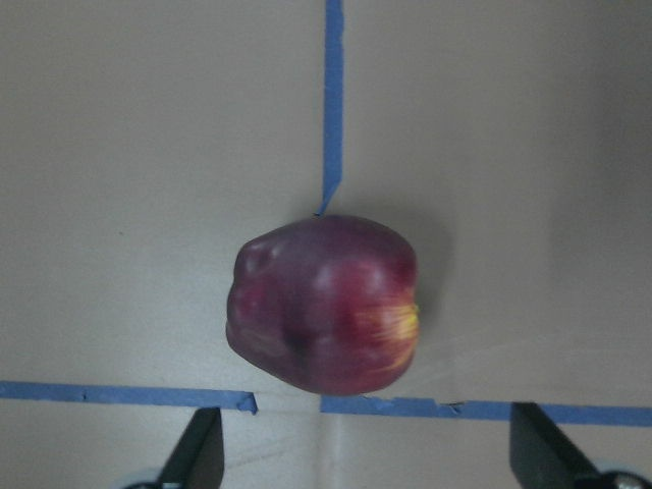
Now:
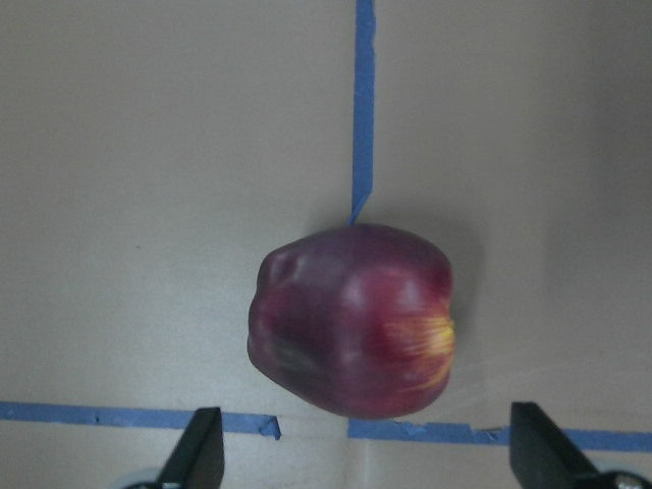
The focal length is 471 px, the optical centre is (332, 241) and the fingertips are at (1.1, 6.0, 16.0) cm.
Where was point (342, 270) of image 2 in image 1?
[315, 262]
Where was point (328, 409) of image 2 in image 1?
[302, 388]
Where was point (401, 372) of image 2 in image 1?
[370, 355]
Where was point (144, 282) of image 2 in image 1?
[127, 267]
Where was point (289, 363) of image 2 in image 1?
[265, 347]
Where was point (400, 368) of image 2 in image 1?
[369, 352]
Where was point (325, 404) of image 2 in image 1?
[300, 385]
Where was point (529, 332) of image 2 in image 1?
[491, 313]
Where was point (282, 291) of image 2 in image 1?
[258, 282]
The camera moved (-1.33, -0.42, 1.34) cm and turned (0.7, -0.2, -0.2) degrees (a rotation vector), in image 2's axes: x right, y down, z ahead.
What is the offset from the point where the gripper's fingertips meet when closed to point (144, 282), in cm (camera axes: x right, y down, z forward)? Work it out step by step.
In image 1: (127, 267)
Lens distortion: small
Corrected for the turn = (127, 267) rotated by (-0.7, 0.2, 0.2) degrees = (129, 272)
Shift in x = 129 - 144 = -15 px
Pixels from centre = 129 - 332 = -203 px
Depth = (focal length · move right - pixels from centre · move ahead) / shift = (471 · (-1.33) - (-203) · 1.34) / (-15) = (-626.43 - (-272.02)) / (-15) = -354.41 / (-15) = 23.6 cm
Right of the camera = (x - centre x) · depth / focal length = (144 - 332) · 23.6 / 471 = -9.4 cm
Down from the camera = (y - centre y) · depth / focal length = (282 - 241) · 23.6 / 471 = 2.1 cm
Offset = (right, down, depth) - fingertips = (-9.4, 2.1, 23.6) - (1.1, 6.0, 16.0) = (-10.5, -3.9, 7.6) cm
Between the fingers? no
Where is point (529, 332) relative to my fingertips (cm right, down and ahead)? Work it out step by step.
In image 1: (491, 313)
Lens distortion: small
Corrected for the turn = (491, 313) rotated by (-0.7, 0.2, 0.2) degrees = (493, 320)
Shift in x = 493 - 529 = -36 px
Pixels from centre = 493 - 332 = 161 px
Depth = (focal length · move right - pixels from centre · move ahead) / shift = (471 · (-1.33) - 161 · 1.34) / (-36) = (-626.43 - 215.74) / (-36) = -842.17 / (-36) = 23.4 cm
Right of the camera = (x - centre x) · depth / focal length = (529 - 332) · 23.4 / 471 = 9.8 cm
Down from the camera = (y - centre y) · depth / focal length = (332 - 241) · 23.4 / 471 = 4.5 cm
Offset = (right, down, depth) - fingertips = (9.8, 4.5, 23.4) - (1.1, 6.0, 16.0) = (8.7, -1.5, 7.4) cm
Between the fingers? no
